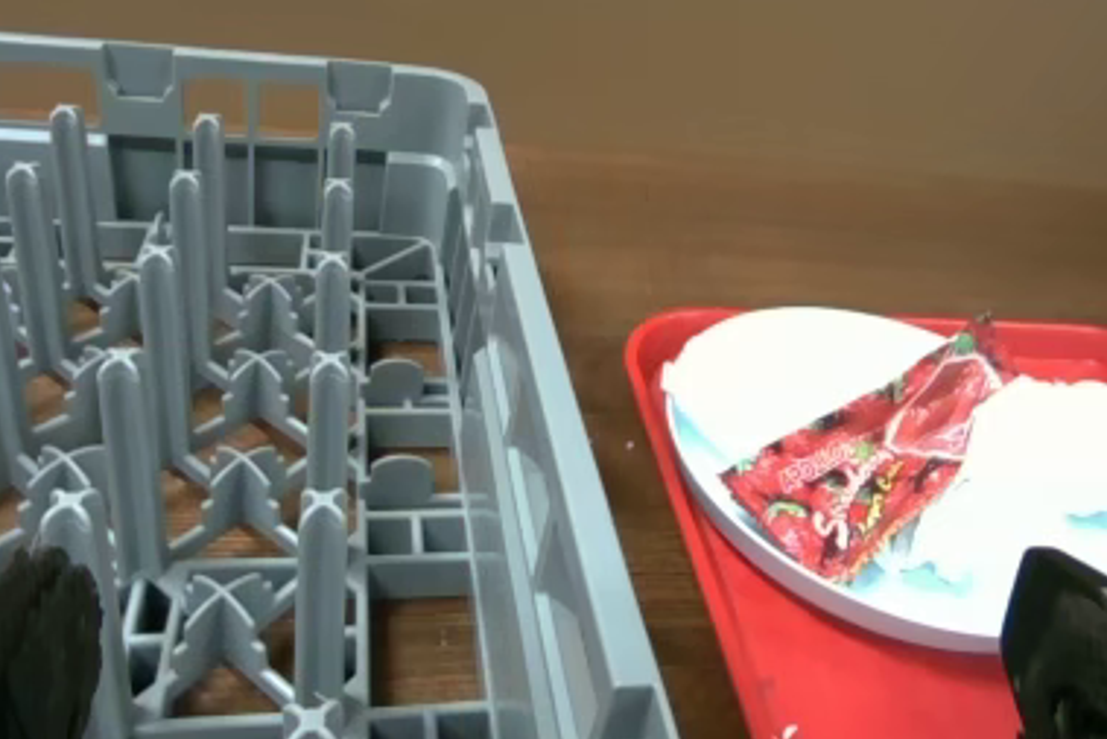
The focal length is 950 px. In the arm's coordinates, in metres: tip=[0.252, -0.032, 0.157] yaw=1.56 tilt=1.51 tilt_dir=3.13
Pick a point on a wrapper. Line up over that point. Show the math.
Wrapper: at (874, 451)
Spot straight below the gripper: below the image
Offset right in the image: about 0.139 m
Offset up in the image: about 0.203 m
Image right, in the arm's axes = (cos(yaw), sin(yaw)) = (cos(1.56), sin(1.56)) = (0.011, 1.000)
Image up, in the arm's axes = (-sin(yaw), cos(yaw)) = (-1.000, 0.011)
Move = offset right * image right + offset up * image up = 0.139 * (0.011, 1.000) + 0.203 * (-1.000, 0.011) = (-0.201, 0.141) m
Target = tip + move = (0.252, -0.032) + (-0.201, 0.141) = (0.051, 0.109) m
Distance to move = sqrt((-0.201)^2 + 0.141^2) = 0.246 m
Lined up before moving (within 0.02 m)? 0.246 >= 0.02, so no
